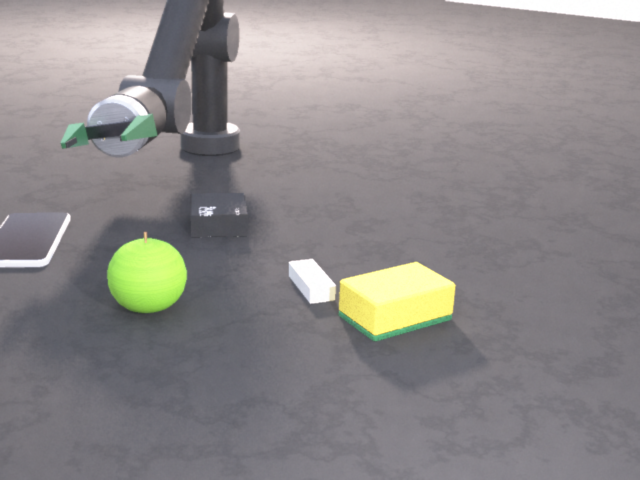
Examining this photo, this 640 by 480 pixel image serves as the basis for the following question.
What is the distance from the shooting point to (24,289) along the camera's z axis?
0.88 m

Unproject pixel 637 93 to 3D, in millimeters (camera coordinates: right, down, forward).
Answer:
(741, -342, 1954)

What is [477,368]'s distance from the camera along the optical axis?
0.76 metres

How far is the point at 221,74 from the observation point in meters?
1.33

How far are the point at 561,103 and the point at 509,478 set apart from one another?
1.36 meters

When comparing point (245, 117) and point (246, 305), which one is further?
point (245, 117)

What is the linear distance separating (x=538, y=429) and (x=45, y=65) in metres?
1.70

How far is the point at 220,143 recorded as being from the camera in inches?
53.10

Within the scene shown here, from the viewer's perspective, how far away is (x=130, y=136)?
3.100ft

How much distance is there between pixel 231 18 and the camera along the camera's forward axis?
1301 millimetres

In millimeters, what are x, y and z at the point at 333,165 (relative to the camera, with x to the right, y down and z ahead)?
(21, -118, 1330)

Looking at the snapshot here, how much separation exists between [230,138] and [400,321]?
25.36 inches

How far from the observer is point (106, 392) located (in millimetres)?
699

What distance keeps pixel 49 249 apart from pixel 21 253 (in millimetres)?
31

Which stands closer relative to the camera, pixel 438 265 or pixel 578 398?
pixel 578 398

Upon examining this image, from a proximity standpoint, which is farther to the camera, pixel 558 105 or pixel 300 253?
pixel 558 105

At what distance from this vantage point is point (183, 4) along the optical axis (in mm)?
1190
